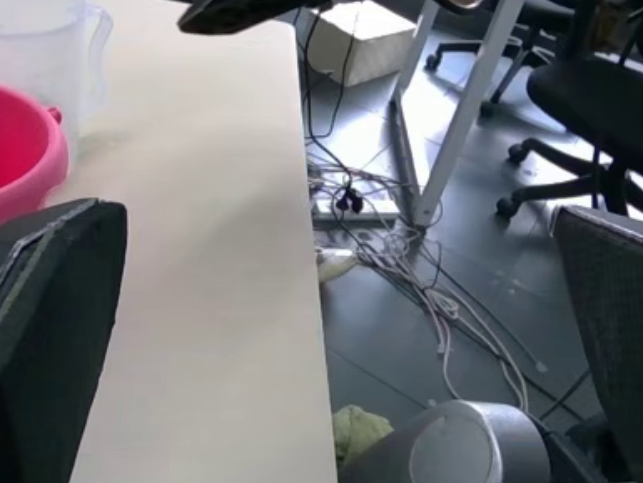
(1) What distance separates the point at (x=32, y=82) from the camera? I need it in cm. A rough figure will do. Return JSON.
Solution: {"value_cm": 37}
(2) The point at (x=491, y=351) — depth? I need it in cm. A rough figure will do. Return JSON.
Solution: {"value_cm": 128}
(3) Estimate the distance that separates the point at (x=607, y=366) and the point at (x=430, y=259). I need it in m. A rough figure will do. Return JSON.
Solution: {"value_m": 1.37}
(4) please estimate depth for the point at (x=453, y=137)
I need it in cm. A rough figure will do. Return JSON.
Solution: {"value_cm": 136}
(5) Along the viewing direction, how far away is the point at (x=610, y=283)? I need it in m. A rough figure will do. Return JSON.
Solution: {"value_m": 0.09}
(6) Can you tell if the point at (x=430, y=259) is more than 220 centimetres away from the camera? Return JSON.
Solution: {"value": false}
